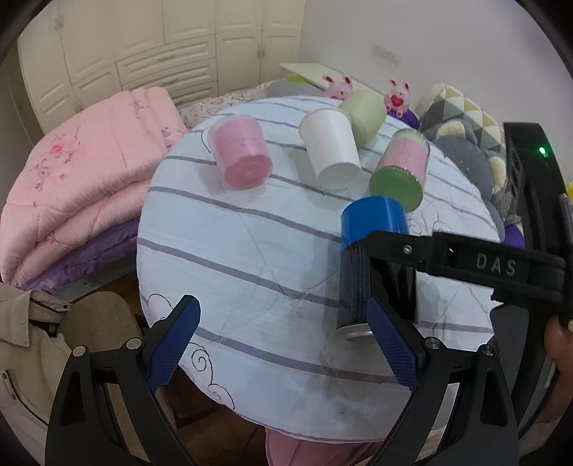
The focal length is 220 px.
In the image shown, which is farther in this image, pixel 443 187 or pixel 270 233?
pixel 443 187

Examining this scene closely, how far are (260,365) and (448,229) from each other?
0.936 feet

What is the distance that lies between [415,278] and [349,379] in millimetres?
95

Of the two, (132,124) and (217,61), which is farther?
(217,61)

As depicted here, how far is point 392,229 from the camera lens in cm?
16.0

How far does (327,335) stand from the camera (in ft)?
0.539

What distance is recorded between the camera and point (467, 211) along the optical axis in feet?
0.877

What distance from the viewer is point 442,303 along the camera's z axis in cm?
18.4

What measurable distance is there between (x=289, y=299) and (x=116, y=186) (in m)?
0.635

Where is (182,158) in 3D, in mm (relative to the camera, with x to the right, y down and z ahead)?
(-137, -107, 268)

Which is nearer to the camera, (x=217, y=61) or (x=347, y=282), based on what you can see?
(x=347, y=282)

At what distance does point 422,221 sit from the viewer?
24.4 cm

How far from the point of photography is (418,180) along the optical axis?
0.196m

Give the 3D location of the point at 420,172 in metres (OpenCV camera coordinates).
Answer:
(0.154, -0.071, 0.203)

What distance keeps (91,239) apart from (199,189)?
623 millimetres

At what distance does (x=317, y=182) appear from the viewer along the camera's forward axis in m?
0.260

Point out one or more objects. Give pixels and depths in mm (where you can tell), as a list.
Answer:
- pink cup [242,158]: 208 mm
- pink-and-green canister [403,169]: 201 mm
- pale green cup [365,111]: 271 mm
- white cup [333,147]: 223 mm
- pink quilt [79,186]
- striped tablecloth [233,251]: 200 mm

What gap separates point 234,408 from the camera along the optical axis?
13.1 centimetres
